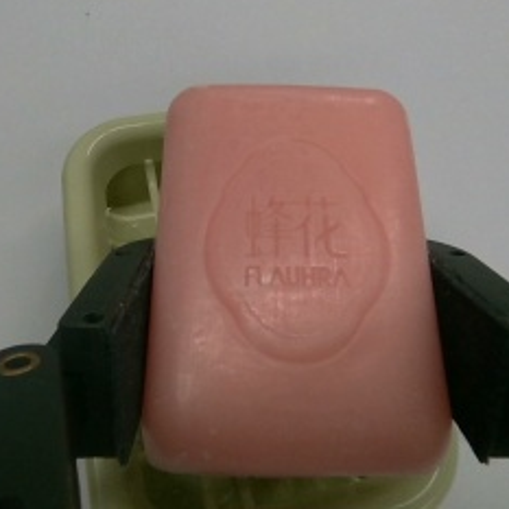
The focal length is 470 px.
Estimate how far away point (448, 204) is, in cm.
17.4
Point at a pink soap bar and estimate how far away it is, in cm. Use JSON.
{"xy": [296, 385], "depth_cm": 6.7}
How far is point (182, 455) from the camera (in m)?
0.068
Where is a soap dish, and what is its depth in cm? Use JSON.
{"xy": [116, 154], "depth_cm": 14.2}
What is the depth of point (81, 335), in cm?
6.4
